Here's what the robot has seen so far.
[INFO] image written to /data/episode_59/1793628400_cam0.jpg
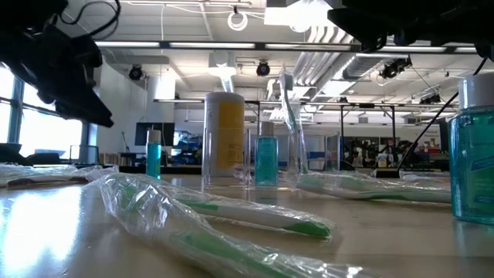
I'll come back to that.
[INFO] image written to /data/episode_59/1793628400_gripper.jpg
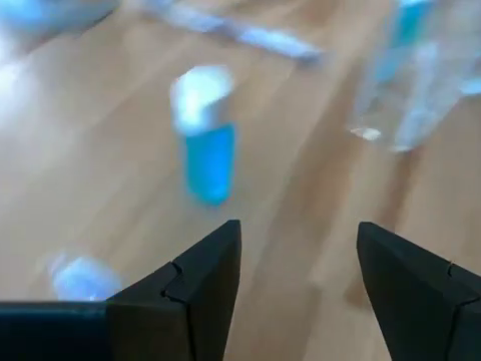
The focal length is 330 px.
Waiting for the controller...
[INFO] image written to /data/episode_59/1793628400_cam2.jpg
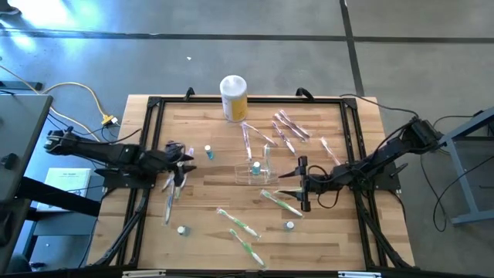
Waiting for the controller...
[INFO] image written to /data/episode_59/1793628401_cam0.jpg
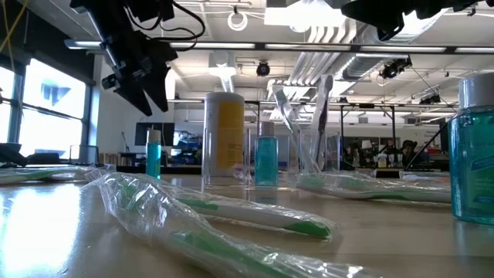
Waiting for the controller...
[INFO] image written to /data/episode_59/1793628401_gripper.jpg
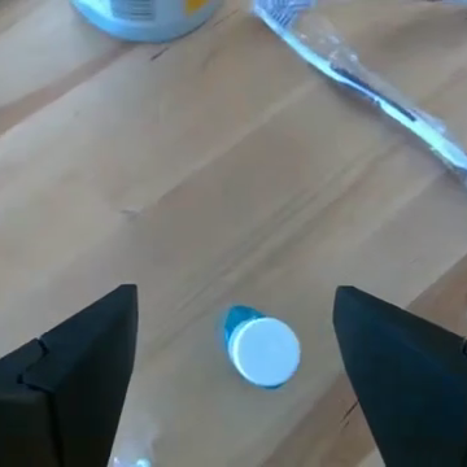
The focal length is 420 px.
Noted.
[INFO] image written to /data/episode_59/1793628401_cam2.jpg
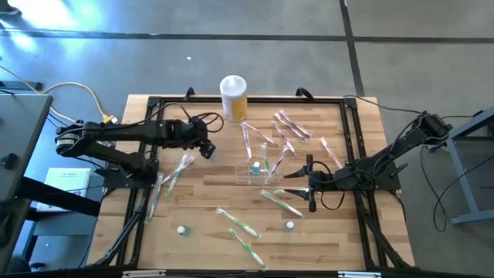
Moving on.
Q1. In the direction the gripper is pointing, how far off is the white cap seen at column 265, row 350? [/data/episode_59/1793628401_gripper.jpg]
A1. ~24 mm

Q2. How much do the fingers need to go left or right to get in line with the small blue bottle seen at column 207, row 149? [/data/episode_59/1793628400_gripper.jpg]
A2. left by 43 mm

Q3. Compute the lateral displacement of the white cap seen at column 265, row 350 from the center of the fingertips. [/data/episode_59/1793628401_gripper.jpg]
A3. right by 13 mm

